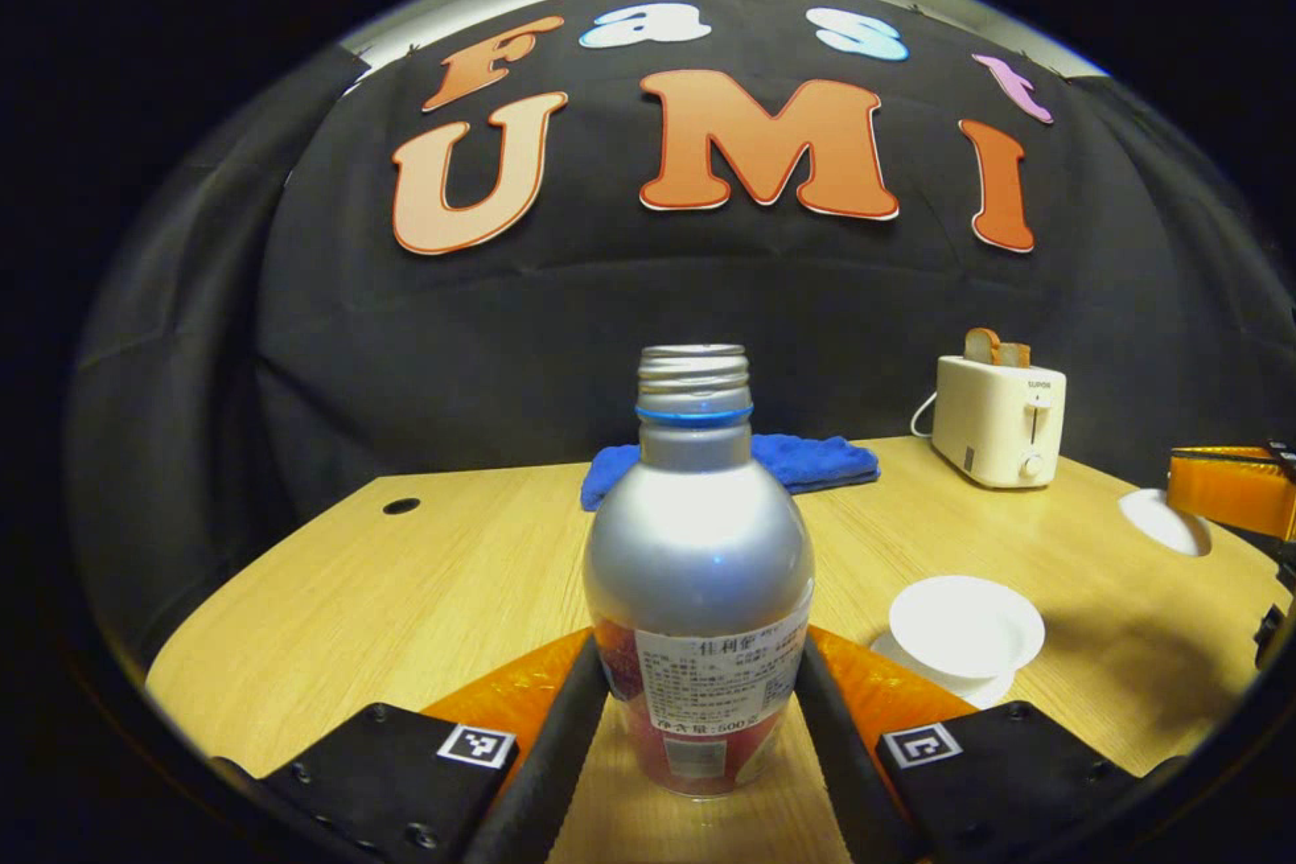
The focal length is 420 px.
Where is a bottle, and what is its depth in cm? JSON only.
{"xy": [699, 552], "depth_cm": 8.4}
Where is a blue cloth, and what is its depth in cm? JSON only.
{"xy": [811, 464], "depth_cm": 46.4}
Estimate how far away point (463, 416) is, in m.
0.54
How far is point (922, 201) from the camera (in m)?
0.45
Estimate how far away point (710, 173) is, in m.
0.42
